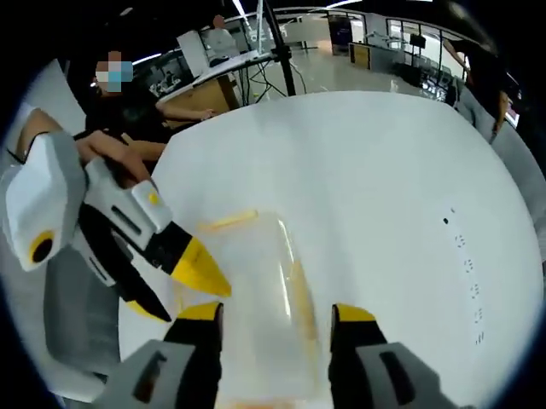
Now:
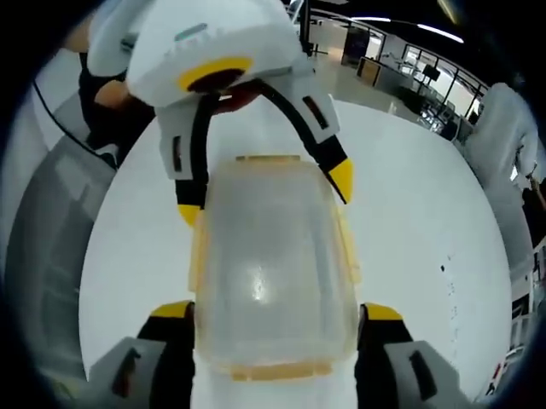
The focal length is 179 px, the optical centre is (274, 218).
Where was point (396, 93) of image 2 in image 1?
[392, 70]
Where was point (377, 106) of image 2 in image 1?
[378, 88]
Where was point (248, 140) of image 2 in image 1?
[248, 145]
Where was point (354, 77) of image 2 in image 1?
[349, 65]
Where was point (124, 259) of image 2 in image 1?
hidden
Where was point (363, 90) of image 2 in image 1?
[360, 76]
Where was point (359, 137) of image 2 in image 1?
[346, 120]
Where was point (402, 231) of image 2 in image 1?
[394, 192]
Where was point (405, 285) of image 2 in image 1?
[404, 241]
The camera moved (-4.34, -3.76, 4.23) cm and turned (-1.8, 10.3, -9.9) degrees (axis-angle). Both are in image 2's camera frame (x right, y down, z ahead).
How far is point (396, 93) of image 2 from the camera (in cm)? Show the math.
Match in image 1: (392, 70)
Lens distortion: too large to triangulate
Depth ~ 279.7 cm
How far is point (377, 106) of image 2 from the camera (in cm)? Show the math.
Match in image 1: (378, 88)
Lens distortion: too large to triangulate
Depth ~ 231.3 cm
